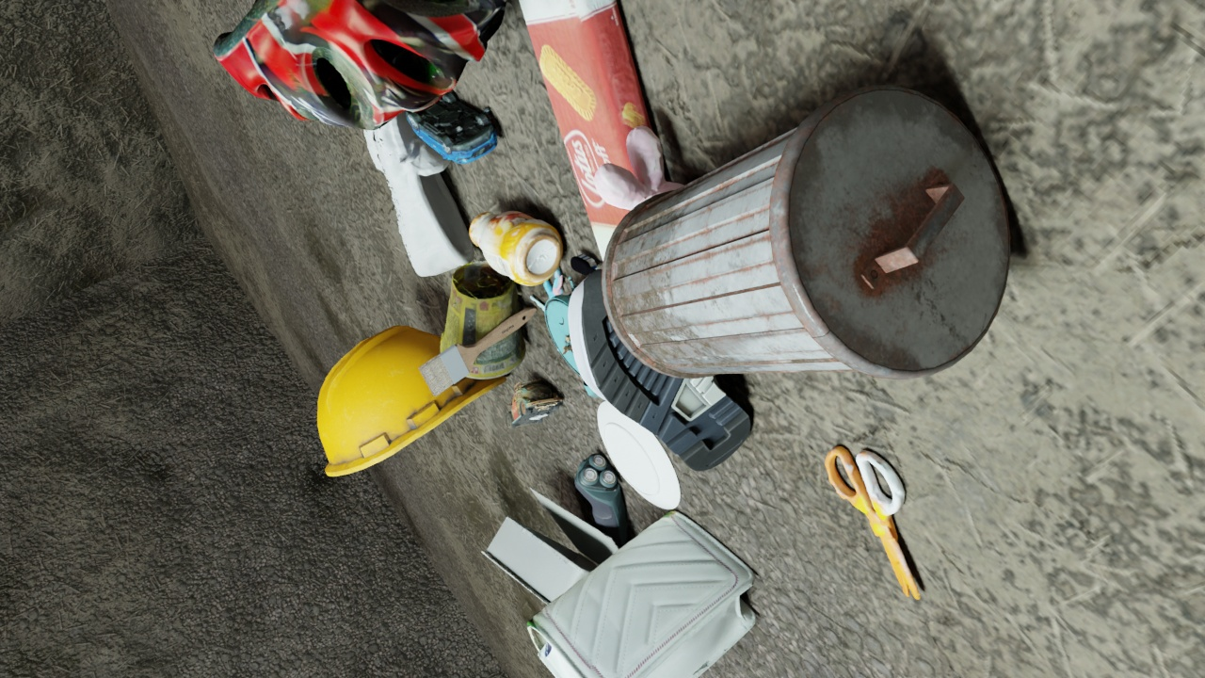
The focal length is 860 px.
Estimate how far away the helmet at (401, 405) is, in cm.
110.1
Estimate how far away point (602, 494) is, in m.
1.002
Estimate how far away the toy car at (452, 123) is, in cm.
82.4
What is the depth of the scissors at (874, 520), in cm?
60.7
